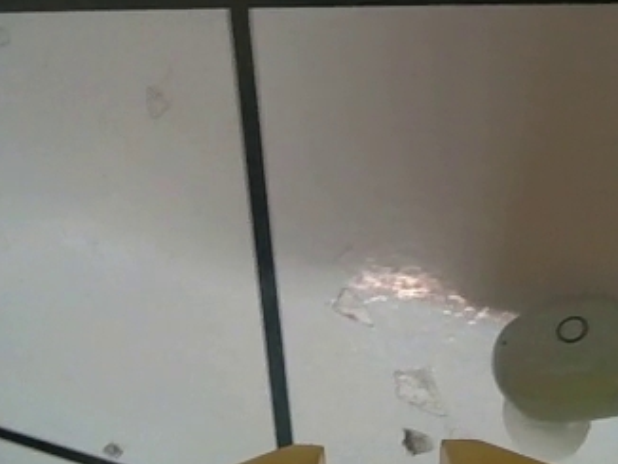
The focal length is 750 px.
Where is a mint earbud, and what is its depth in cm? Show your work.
Pixel: (577, 353)
Edges: (565, 299), (586, 422)
Size in the image = sqrt((586 - 565)^2 + (422 - 299)^2) = 125 px
Real size ≈ 1.6 cm
Distance from the camera = focal length * real size / size in the image = 750 * 1.6 / 125 = 9.6 cm
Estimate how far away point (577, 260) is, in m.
0.104
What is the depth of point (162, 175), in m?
0.130
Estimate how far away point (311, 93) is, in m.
0.113
